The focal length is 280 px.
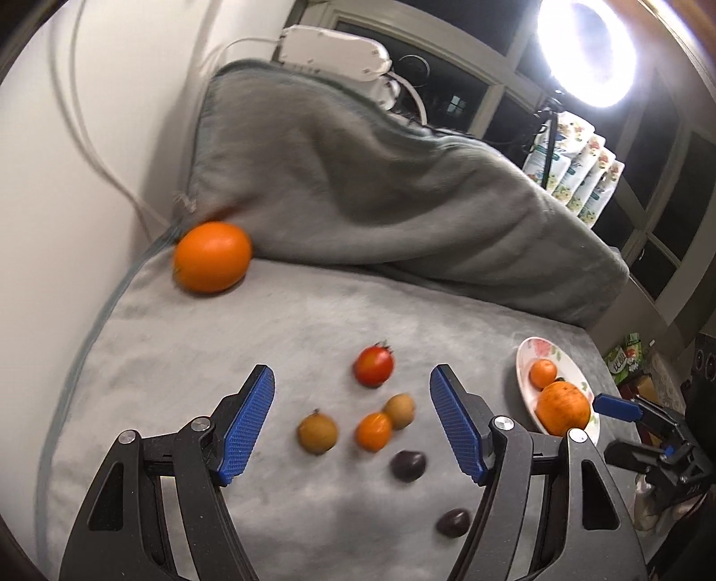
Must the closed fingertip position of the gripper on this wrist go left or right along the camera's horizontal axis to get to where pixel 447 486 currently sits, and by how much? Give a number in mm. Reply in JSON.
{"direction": "right", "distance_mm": 74}

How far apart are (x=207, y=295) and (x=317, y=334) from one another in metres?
0.109

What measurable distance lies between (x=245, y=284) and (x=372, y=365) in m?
0.147

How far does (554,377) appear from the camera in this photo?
0.267m

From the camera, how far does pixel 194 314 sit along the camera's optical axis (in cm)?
21.0

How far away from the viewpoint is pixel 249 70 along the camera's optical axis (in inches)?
7.60

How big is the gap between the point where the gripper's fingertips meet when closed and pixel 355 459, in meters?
0.090

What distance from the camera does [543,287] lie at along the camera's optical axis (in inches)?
15.75

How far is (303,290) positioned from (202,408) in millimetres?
157

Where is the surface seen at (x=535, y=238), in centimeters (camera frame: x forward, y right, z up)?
(32.4, 26.1, 8.3)

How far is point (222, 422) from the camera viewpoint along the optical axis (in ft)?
0.247

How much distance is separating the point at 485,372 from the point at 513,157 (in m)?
0.353

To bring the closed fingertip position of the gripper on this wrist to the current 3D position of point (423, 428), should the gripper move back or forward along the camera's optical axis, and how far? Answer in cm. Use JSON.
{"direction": "forward", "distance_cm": 7.7}

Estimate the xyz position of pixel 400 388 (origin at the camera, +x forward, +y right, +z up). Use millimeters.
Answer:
(232, 42, -81)

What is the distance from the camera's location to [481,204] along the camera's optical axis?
0.296 m

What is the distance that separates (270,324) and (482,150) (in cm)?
30.2

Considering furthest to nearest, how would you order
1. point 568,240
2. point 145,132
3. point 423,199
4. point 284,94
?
point 568,240
point 423,199
point 284,94
point 145,132

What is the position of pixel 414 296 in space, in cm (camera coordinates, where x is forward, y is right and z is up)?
(33.9, 7.7, 0.1)

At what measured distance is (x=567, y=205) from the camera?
0.492 m

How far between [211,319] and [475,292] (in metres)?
0.357

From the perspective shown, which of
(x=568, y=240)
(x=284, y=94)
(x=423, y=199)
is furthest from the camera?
(x=568, y=240)

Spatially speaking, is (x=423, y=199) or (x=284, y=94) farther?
(x=423, y=199)

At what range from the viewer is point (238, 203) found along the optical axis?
0.252 m

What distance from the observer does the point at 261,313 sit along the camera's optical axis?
24.0cm

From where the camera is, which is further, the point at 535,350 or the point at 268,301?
the point at 535,350

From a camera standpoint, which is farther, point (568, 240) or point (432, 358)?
point (568, 240)

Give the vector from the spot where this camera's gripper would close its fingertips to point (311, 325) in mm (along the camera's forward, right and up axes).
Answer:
(120, -38, 9)
